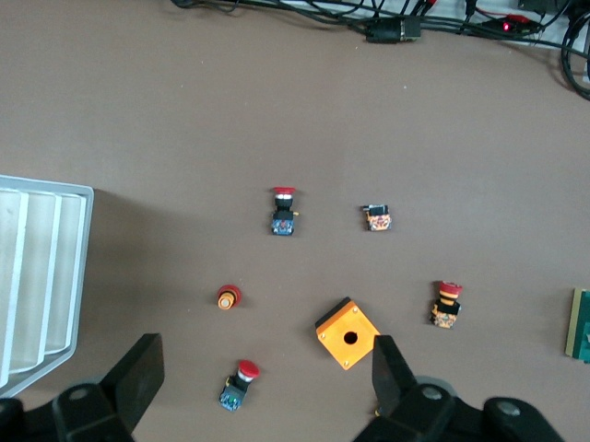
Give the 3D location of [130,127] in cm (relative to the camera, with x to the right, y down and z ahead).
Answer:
(-27.6, -16.2, 58.7)

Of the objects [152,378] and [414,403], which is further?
[152,378]

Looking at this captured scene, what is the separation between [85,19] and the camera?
0.58 m

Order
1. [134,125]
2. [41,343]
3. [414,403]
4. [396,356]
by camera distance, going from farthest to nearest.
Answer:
1. [134,125]
2. [41,343]
3. [396,356]
4. [414,403]

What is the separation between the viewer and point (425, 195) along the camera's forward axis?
0.61m

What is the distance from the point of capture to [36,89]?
578 millimetres

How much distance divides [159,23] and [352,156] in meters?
0.39

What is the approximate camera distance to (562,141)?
2.024 feet

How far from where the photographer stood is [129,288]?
59.9 cm

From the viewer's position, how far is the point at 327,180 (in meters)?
0.60

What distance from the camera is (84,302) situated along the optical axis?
0.60 metres

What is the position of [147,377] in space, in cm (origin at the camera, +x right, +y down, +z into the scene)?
(-5.8, 5.8, 13.6)

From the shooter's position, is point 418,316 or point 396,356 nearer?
point 396,356

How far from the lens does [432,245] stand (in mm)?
616

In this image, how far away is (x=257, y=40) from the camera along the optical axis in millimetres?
589

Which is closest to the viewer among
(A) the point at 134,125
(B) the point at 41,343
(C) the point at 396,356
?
(C) the point at 396,356

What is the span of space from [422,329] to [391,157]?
0.992 feet

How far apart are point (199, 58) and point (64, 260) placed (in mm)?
388

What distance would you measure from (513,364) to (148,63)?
814mm

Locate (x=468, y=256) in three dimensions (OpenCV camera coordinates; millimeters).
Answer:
(298, 54, 619)

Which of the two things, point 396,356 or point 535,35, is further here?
point 535,35

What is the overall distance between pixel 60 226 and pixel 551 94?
829mm

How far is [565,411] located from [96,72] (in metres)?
1.00
